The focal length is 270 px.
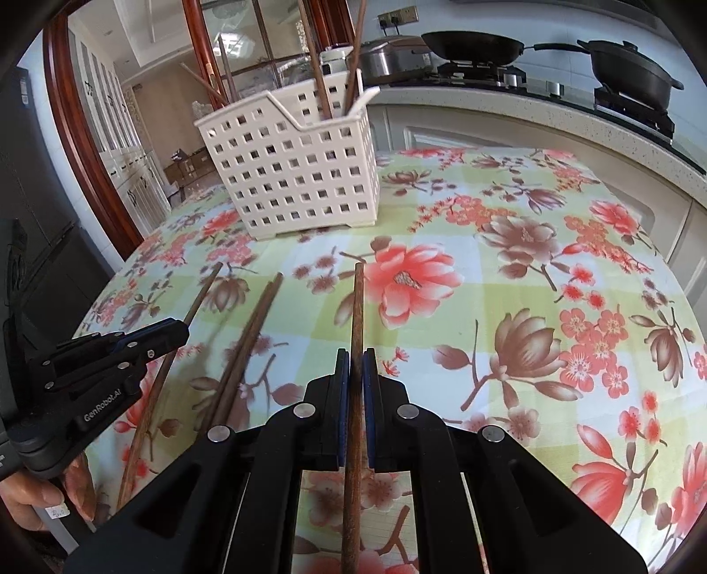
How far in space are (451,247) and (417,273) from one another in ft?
0.142

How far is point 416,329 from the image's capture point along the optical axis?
0.170 meters

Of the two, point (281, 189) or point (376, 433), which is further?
point (281, 189)

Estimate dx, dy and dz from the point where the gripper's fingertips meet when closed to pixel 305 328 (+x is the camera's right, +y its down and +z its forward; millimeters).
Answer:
(-36, -11, 59)

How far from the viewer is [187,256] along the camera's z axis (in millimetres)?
313

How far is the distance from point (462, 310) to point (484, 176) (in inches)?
8.97

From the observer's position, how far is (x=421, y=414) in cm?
7.2

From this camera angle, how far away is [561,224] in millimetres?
212

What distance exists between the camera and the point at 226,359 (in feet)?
0.598

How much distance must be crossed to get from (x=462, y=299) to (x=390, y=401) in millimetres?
119

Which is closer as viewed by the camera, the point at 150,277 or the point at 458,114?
the point at 150,277

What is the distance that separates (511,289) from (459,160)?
260 mm

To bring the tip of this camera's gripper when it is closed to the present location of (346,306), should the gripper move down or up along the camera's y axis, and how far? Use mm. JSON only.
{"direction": "up", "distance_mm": 26}

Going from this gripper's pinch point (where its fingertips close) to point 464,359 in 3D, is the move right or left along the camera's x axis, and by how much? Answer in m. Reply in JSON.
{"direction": "right", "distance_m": 0.062}

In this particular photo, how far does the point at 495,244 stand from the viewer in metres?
0.210

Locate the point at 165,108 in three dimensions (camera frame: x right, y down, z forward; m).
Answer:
(-3.703, -3.581, 3.423)

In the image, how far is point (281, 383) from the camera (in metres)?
0.161

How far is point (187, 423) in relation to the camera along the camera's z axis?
0.485 ft

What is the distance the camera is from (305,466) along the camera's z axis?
62 millimetres

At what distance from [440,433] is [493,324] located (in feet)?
0.387

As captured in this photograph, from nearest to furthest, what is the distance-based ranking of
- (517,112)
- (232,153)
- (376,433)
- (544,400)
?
(376,433)
(544,400)
(232,153)
(517,112)

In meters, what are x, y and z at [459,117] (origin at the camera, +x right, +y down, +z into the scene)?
(0.220, -0.369, 0.461)

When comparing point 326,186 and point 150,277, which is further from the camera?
point 150,277

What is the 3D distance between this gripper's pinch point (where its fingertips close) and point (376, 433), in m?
0.062

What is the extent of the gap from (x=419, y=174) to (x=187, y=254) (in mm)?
328

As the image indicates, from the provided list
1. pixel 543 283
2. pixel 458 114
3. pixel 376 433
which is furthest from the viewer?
pixel 458 114

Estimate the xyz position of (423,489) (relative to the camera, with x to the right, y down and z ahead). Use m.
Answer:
(0.014, 0.042, 0.046)
